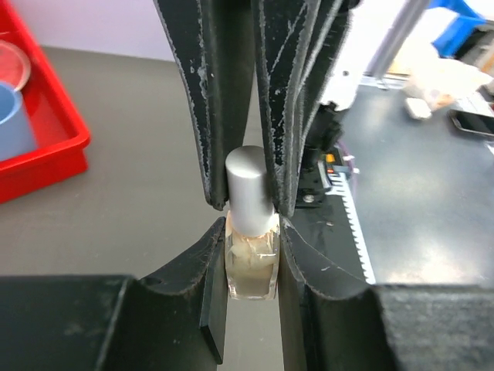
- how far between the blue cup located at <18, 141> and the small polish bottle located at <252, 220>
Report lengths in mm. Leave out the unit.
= 382
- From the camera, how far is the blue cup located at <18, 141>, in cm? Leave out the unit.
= 35.6
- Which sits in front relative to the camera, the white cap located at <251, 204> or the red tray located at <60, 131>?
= white cap
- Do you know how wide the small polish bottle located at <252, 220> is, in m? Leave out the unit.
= 0.020
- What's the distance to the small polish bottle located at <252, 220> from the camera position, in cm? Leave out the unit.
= 10.4
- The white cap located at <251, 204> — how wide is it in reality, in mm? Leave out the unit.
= 12
